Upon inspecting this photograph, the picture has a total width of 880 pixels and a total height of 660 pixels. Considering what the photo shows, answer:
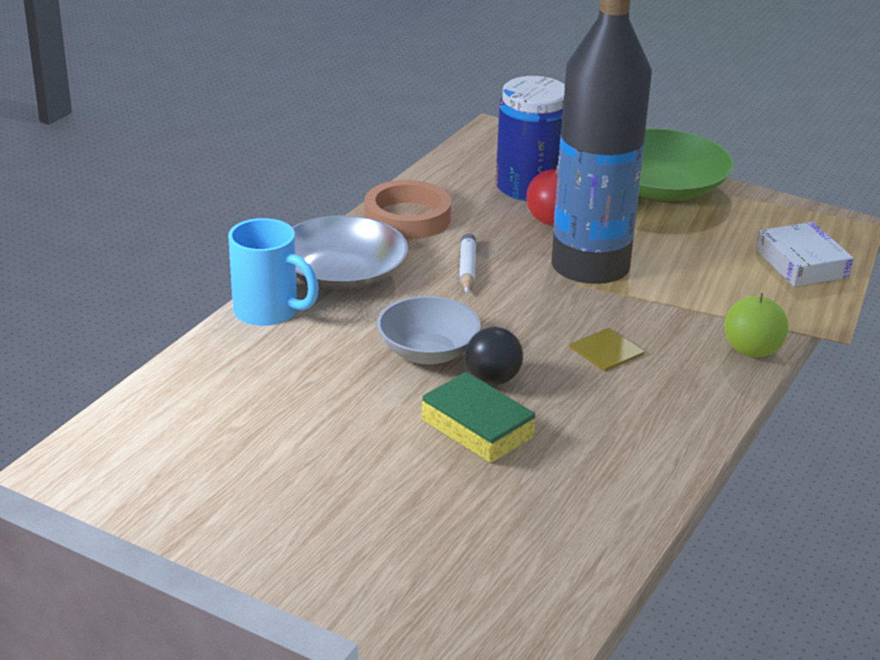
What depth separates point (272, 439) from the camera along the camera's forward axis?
1.37m

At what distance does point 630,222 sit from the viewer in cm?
159.6

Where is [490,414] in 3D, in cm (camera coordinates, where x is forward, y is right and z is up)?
(136.6, 4.6, -7.8)

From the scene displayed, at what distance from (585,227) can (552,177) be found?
13.5 cm

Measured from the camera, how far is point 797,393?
2722 millimetres

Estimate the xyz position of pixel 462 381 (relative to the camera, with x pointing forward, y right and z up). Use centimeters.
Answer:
(141.0, 2.2, -4.8)

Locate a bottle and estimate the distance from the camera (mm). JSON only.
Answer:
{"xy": [601, 149], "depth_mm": 1531}

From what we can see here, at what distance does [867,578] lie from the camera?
7.571ft

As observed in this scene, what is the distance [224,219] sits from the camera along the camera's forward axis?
10.542 feet

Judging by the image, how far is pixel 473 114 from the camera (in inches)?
145.42

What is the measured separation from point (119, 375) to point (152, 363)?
128.0 cm

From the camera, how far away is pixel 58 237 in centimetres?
312.9

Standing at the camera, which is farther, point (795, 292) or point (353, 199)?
point (353, 199)

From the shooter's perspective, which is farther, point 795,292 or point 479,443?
point 795,292

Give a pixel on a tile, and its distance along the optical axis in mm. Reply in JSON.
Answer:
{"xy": [607, 349], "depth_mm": 1507}

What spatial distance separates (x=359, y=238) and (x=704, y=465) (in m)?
0.50

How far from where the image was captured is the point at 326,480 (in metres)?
1.32

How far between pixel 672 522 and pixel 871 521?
4.098ft

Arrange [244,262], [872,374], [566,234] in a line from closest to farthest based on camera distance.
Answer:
1. [244,262]
2. [566,234]
3. [872,374]
